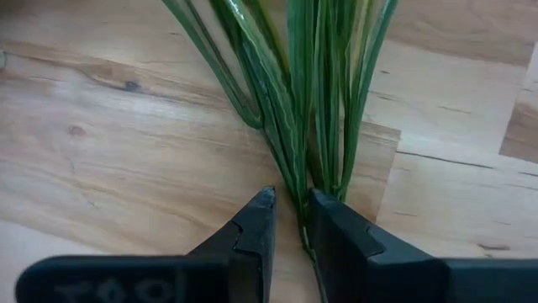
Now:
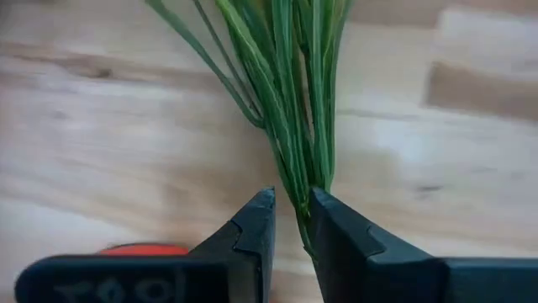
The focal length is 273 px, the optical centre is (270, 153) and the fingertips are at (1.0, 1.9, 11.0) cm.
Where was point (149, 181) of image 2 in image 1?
[159, 211]
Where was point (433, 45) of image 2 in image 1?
[521, 85]
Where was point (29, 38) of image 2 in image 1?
[44, 38]
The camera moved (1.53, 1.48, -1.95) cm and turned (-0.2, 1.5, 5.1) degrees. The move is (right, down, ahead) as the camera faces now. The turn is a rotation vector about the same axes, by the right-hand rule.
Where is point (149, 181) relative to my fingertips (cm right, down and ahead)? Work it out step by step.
Match in image 1: (159, 211)
Lens distortion: small
Corrected for the turn = (159, 211) rotated by (0.2, -1.5, -5.1) degrees = (156, 221)
Disparity in y = 221 − 181 = 40 px
Pixels from centre = 221 − 153 = 68 px
Depth = (focal length × move down − pixels from centre × move ahead) / disparity = (273 × 1.48 − 68 × (-1.95)) / 40 = (404.04 − (-132.6)) / 40 = 536.64 / 40 = 13.4 cm
Right of the camera = (x − centre x) × depth / focal length = (149 − 270) × 13.4 / 273 = -5.9 cm
Down from the camera = (y − centre y) × depth / focal length = (181 − 153) × 13.4 / 273 = 1.4 cm
From the fingertips = (right, down, depth) − fingertips = (-5.9, 1.4, 13.4) − (1.0, 1.9, 11.0) = (-6.9, -0.5, 2.4) cm
Between the fingers? no
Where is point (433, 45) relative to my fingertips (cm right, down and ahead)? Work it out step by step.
Match in image 1: (521, 85)
Lens distortion: small
Corrected for the turn = (521, 85) rotated by (0.2, -1.5, -5.1) degrees = (502, 64)
Disparity in x = 502 − 433 = 69 px
Pixels from centre = 502 − 270 = 232 px
Depth = (focal length × move right − pixels from centre × move ahead) / disparity = (273 × 1.53 − 232 × (-1.95)) / 69 = (417.69 − (-452.4)) / 69 = 870.09 / 69 = 12.6 cm
Right of the camera = (x − centre x) × depth / focal length = (433 − 270) × 12.6 / 273 = 7.5 cm
Down from the camera = (y − centre y) × depth / focal length = (45 − 153) × 12.6 / 273 = -5.0 cm
From the fingertips = (right, down, depth) − fingertips = (7.5, -5.0, 12.6) − (1.0, 1.9, 11.0) = (6.5, -6.9, 1.6) cm
Between the fingers? no
